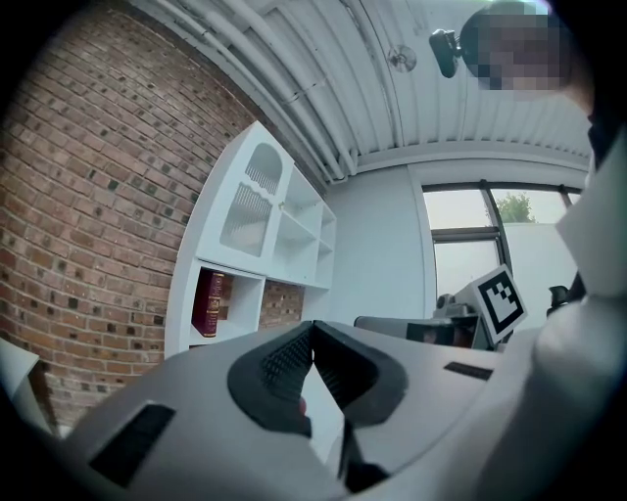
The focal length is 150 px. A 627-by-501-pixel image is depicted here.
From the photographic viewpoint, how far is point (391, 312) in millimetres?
1105

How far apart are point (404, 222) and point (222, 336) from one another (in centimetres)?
158.5

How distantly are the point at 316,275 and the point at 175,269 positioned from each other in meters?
0.933

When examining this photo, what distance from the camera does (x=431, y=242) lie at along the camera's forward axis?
112.2cm

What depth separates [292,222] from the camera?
807 mm

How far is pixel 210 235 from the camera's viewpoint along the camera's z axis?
0.391m

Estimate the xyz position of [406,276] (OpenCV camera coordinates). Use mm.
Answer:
(799, 239, 1148)

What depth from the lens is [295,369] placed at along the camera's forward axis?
0.260 feet

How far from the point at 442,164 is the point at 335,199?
4.446 feet

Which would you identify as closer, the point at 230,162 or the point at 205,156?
the point at 230,162

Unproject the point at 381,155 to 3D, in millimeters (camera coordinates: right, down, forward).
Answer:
(819, -1137, 1520)

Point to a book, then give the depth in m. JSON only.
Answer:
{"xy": [209, 303], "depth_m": 0.400}

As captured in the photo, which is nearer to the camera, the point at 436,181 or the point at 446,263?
the point at 446,263

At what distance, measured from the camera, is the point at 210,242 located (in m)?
0.390

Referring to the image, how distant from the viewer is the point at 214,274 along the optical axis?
427 millimetres

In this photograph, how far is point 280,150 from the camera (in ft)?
2.196

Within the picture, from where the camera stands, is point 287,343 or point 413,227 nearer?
point 287,343

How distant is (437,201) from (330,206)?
51.81 inches
